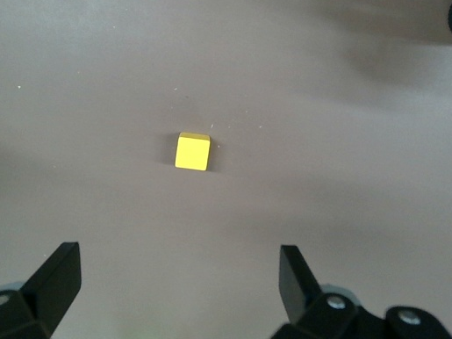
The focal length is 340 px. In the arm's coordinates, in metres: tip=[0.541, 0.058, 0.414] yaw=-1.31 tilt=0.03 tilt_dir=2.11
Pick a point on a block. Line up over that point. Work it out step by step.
Block: at (192, 150)
Going straight down, the gripper lands at: (203, 137)
Error right in the picture: about -0.017 m
Error up in the picture: about -0.019 m
Picture right, in the arm's axes = (cos(yaw), sin(yaw)) = (cos(-1.31), sin(-1.31)) = (0.258, -0.966)
Picture up, in the arm's axes = (-sin(yaw), cos(yaw)) = (0.966, 0.258)
Move = error right * picture right + error up * picture up = -0.017 * (0.258, -0.966) + (-0.019) * (0.966, 0.258) = (-0.023, 0.012) m
New position = tip + move = (0.541, 0.058) + (-0.023, 0.012) = (0.518, 0.070) m
Length of the move = sqrt((-0.023)^2 + 0.012^2) = 0.026 m
Lined up to begin with (within 0.02 m)? 0.026 >= 0.02, so no
